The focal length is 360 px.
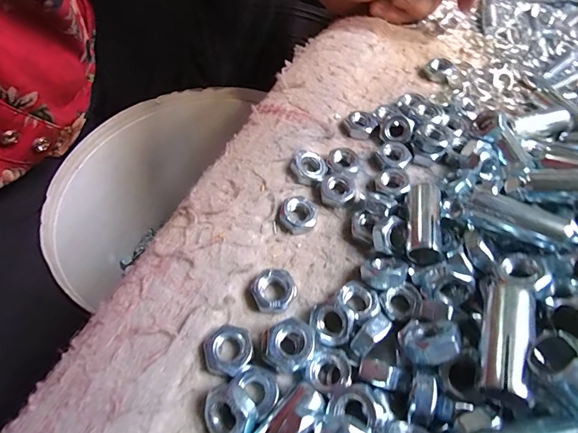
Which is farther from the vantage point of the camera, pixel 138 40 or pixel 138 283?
pixel 138 40

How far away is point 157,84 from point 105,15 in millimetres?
82

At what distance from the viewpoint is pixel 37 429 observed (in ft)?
0.38

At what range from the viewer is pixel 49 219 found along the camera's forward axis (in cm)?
35.2

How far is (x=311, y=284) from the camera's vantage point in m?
0.15

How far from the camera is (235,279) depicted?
0.15 m

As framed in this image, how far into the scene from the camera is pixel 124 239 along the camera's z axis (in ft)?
1.58

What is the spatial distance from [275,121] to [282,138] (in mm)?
14

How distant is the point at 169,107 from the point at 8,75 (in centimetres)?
23.0

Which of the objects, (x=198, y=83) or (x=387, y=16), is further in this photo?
(x=198, y=83)

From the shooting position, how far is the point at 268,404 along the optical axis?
11.7 cm

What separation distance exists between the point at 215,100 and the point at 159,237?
350mm

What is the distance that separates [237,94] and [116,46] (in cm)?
14.0

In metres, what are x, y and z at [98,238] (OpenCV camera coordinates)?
(-0.233, 0.026, 0.443)

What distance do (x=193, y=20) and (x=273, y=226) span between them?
33.0 cm

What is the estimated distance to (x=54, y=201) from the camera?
0.36 metres

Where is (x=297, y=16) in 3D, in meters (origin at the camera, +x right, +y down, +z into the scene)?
(0.009, -0.202, 0.361)

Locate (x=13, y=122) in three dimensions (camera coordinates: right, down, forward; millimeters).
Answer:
(-192, -65, 254)

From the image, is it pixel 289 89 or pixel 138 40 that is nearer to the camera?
pixel 289 89

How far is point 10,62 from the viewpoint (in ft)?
0.75

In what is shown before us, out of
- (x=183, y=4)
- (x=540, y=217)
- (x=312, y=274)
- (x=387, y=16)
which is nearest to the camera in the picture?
(x=540, y=217)

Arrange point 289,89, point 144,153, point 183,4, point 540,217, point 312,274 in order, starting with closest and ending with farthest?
point 540,217
point 312,274
point 289,89
point 183,4
point 144,153

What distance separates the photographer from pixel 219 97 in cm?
46.2
